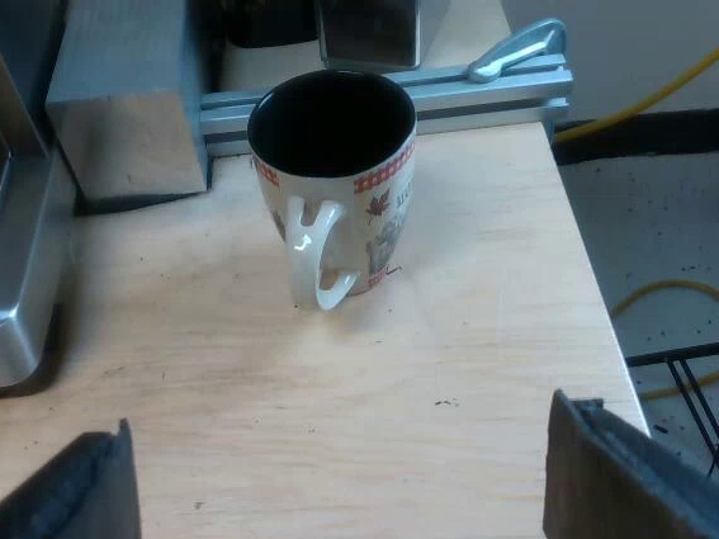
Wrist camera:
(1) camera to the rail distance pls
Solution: Looking through the camera, the rail is about 49.8 cm away.
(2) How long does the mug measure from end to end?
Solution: A ruler laid along the mug would read about 11.6 cm.
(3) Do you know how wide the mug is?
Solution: A grasp on the mug requires a jaw opening of about 7.6 cm.
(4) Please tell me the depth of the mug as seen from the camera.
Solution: Looking through the camera, the mug is about 35.8 cm away.
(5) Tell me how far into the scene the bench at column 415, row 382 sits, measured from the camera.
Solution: The range from the camera to the bench is 40.2 cm.
